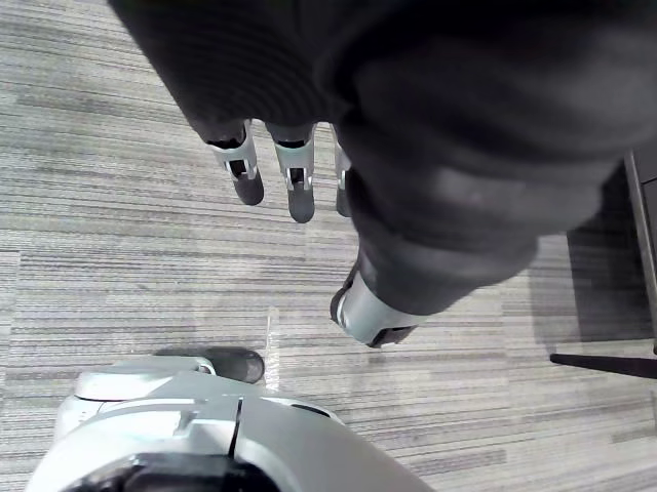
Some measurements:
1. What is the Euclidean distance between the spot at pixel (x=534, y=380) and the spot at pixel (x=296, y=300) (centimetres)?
60.9
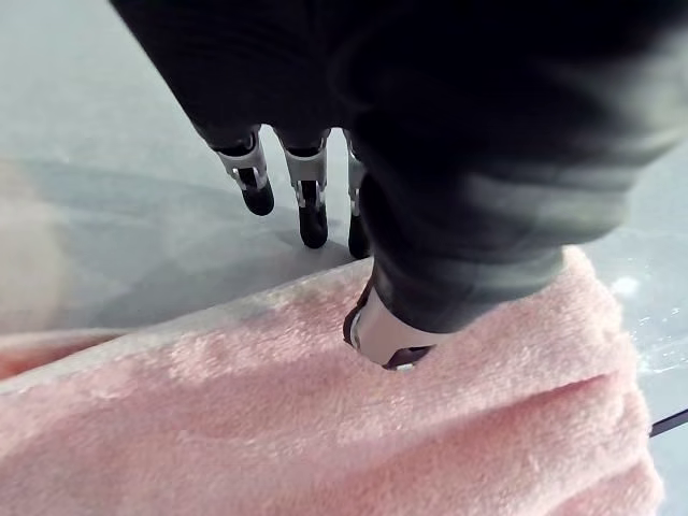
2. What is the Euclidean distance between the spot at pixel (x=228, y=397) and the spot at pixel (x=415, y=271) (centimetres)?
11.5
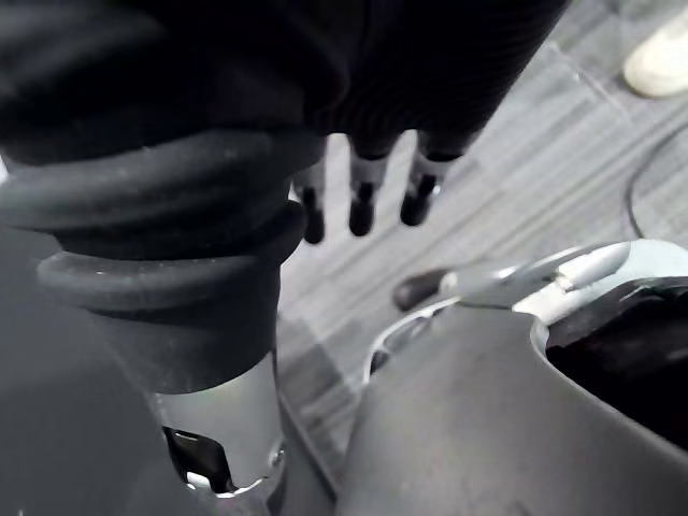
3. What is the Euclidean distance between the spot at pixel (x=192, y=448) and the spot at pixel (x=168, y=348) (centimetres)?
3.7
